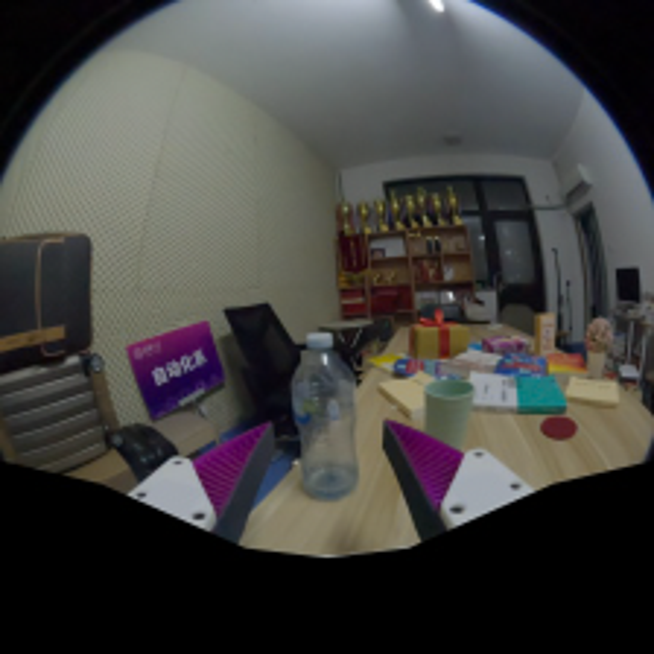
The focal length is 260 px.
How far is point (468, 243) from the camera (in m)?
2.877
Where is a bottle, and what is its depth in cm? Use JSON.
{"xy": [322, 389], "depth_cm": 26.5}
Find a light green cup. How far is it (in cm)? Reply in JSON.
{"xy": [448, 404], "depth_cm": 31.8}
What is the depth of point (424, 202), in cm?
305.0
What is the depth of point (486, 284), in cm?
303.5
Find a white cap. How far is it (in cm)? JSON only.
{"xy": [319, 340], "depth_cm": 28.2}
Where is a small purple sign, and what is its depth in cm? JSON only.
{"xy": [170, 366], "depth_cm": 119.9}
